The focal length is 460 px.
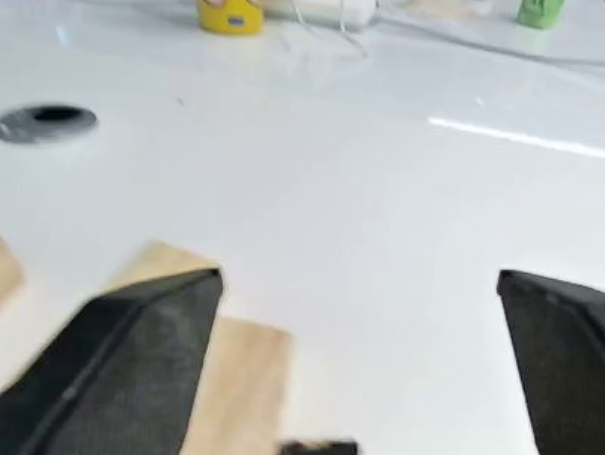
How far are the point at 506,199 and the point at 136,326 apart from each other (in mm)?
260

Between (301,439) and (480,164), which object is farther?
(480,164)

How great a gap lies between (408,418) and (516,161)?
0.233 m

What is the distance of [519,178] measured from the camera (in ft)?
0.987

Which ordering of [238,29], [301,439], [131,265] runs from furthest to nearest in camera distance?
[238,29] > [131,265] > [301,439]

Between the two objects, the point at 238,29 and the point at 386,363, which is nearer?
the point at 386,363

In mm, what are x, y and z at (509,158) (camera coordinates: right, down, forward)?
(150, -50, 325)

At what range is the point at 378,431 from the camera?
15.0cm

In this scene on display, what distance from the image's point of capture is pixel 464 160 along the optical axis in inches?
12.42

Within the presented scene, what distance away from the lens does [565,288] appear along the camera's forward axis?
7.5 cm

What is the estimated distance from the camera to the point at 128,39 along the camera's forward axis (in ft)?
1.443

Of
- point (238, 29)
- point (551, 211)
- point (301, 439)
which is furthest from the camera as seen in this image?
point (238, 29)

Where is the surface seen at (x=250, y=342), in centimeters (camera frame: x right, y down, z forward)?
(-2.0, 4.4, 17.5)

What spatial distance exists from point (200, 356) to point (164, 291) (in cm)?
2.0

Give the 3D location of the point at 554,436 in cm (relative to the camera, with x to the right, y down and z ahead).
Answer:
(4.1, 3.4, 6.9)

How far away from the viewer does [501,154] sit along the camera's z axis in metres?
0.328

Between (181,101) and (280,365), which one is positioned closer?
(280,365)

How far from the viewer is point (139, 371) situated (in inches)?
2.68

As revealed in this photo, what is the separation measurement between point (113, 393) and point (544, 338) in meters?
0.068

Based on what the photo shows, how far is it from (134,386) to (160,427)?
0.012 m

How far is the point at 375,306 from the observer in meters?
0.197

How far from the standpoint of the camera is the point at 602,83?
0.490 m
